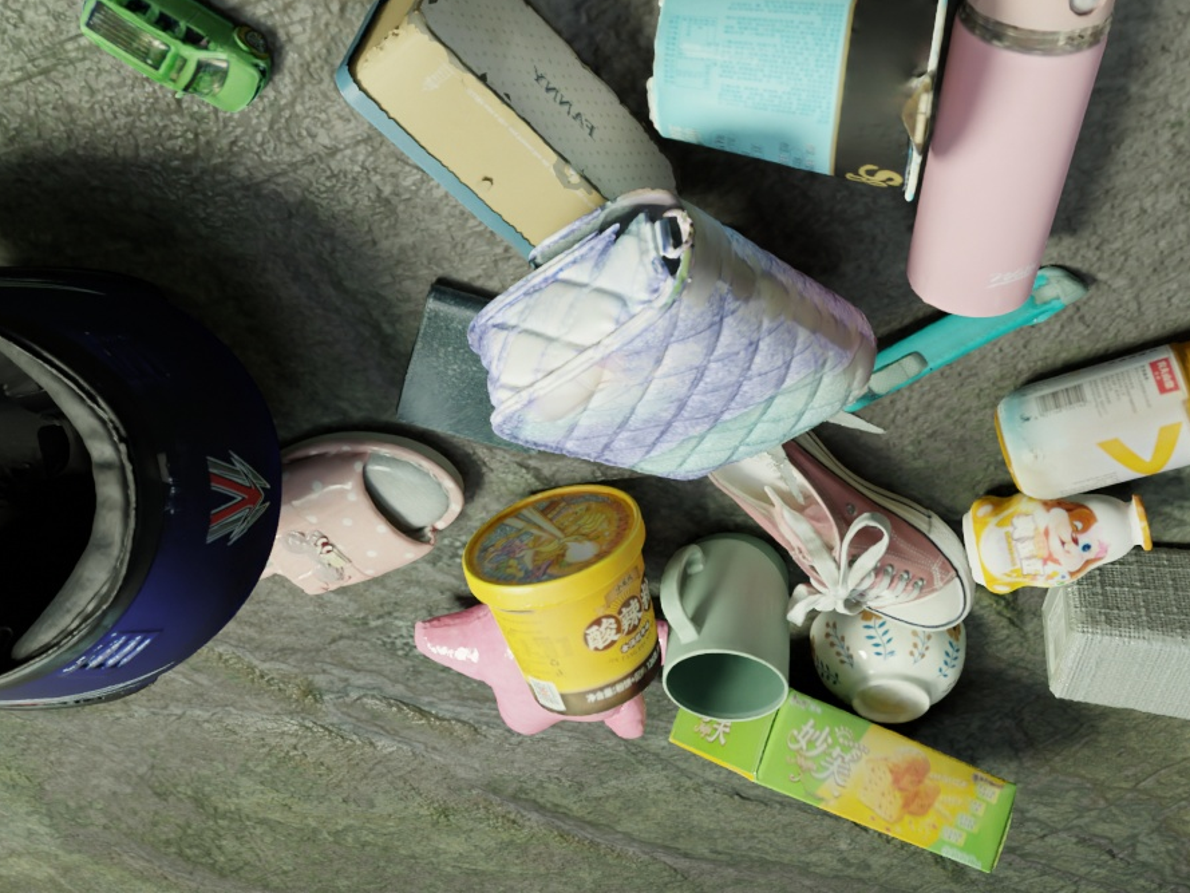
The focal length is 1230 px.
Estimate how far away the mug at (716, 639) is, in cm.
82.9
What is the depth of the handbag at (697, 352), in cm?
59.0
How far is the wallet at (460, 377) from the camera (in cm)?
75.7
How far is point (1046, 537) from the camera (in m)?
0.742
